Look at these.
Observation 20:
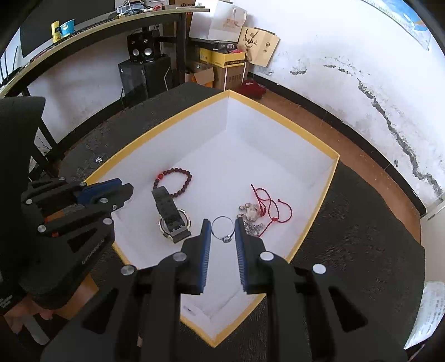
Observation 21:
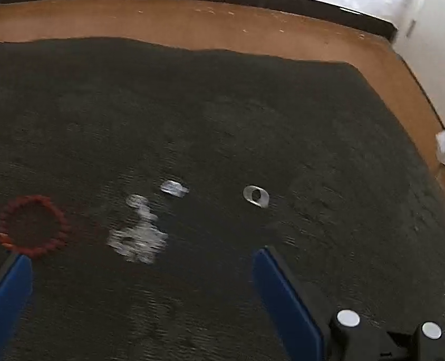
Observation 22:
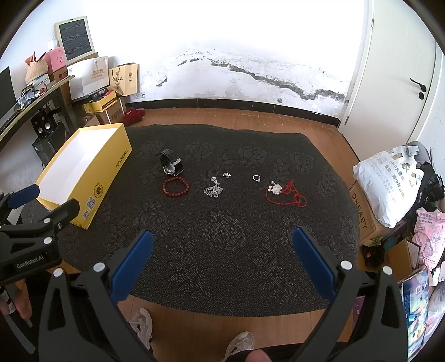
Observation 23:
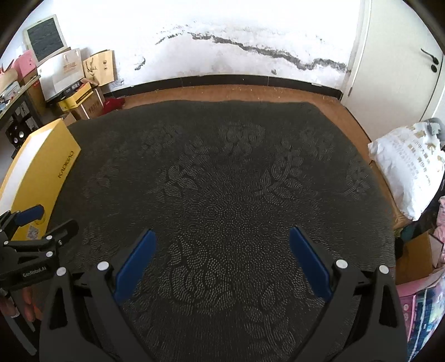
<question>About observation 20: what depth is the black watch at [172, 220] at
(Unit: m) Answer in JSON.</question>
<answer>{"answer_m": 0.208}</answer>
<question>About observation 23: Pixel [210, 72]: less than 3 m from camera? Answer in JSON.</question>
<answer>{"answer": true}</answer>
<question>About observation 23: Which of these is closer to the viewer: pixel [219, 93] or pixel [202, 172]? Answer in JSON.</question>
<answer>{"answer": "pixel [202, 172]"}</answer>
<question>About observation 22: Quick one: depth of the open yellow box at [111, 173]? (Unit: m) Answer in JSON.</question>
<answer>{"answer_m": 0.401}</answer>
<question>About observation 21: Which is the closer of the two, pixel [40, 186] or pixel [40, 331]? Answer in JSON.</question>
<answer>{"answer": "pixel [40, 331]"}</answer>
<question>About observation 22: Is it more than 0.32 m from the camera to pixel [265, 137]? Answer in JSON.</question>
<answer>{"answer": true}</answer>
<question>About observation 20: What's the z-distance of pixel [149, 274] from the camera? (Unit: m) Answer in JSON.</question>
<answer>{"answer_m": 0.069}</answer>
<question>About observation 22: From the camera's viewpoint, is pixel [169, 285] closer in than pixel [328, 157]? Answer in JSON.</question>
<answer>{"answer": true}</answer>
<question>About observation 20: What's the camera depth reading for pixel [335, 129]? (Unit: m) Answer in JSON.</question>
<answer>{"answer_m": 1.249}</answer>
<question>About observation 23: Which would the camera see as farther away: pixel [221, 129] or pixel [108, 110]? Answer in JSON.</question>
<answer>{"answer": "pixel [108, 110]"}</answer>
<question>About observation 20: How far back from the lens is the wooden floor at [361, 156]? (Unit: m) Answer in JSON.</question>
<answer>{"answer_m": 1.108}</answer>
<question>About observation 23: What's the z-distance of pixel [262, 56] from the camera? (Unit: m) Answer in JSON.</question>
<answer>{"answer_m": 1.130}</answer>
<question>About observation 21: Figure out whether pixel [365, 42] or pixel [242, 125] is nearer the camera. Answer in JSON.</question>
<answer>{"answer": "pixel [242, 125]"}</answer>
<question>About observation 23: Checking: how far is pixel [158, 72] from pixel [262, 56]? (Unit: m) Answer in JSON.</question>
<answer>{"answer_m": 0.941}</answer>
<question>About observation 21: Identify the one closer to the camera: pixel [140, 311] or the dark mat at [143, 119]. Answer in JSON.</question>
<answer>{"answer": "pixel [140, 311]"}</answer>
